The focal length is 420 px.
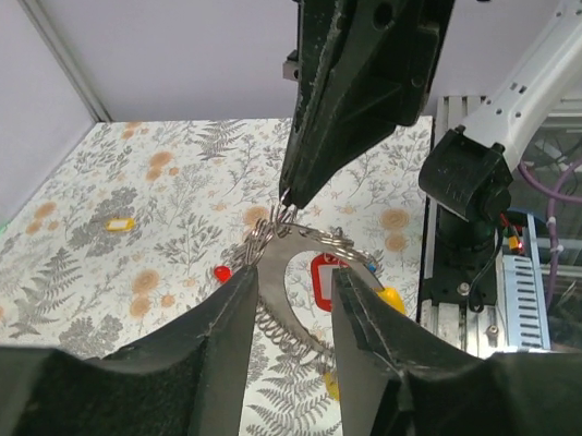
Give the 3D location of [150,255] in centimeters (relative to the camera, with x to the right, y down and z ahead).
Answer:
(-20.6, 5.6, 62.8)

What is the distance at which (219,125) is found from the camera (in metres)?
0.827

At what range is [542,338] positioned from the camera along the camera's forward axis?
428 mm

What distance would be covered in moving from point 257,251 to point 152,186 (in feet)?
1.973

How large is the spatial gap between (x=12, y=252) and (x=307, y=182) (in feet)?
2.332

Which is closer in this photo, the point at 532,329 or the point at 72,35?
the point at 532,329

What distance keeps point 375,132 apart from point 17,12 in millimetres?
857

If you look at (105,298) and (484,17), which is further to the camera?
(484,17)

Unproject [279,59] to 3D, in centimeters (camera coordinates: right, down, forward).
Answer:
(-2.0, -28.7, 77.0)

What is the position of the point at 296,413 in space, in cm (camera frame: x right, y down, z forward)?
(0.6, 20.1, 43.2)

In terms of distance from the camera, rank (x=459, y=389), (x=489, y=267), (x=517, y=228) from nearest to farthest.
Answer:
(x=459, y=389), (x=489, y=267), (x=517, y=228)

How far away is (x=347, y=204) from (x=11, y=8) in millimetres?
704

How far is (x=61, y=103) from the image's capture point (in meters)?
0.886

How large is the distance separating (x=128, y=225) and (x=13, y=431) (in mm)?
697

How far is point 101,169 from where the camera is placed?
0.812 metres

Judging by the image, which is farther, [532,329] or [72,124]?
[72,124]

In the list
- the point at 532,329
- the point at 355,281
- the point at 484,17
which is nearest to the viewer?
the point at 355,281

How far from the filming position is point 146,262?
2.039 feet

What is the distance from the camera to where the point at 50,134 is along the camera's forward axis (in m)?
0.864

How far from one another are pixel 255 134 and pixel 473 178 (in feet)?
1.504

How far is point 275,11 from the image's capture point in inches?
27.77

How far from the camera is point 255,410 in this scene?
44.2cm

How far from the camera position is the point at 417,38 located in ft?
0.611
